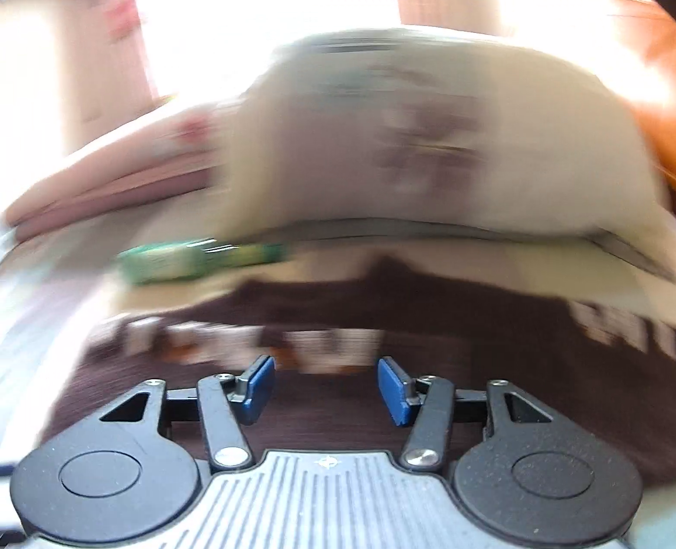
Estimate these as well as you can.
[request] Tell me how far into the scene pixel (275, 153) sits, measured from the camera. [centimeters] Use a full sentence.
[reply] The z-distance from the camera to pixel (275, 153) is 34.6 cm.
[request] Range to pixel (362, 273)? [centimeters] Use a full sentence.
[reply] The camera is separated from pixel (362, 273) by 29.0 cm.
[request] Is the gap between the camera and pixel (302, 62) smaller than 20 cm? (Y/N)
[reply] N
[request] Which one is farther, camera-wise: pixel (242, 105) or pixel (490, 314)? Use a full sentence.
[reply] Between pixel (242, 105) and pixel (490, 314), the one lying at greater depth is pixel (242, 105).
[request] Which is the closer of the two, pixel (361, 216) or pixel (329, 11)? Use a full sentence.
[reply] For pixel (361, 216) versus pixel (329, 11), closer to the camera is pixel (361, 216).
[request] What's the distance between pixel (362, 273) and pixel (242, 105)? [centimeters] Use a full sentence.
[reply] Going straight from pixel (362, 273) to pixel (242, 105) covers 26.9 cm.
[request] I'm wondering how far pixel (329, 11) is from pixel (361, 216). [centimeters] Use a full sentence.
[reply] The distance of pixel (361, 216) from pixel (329, 11) is about 214.5 cm.
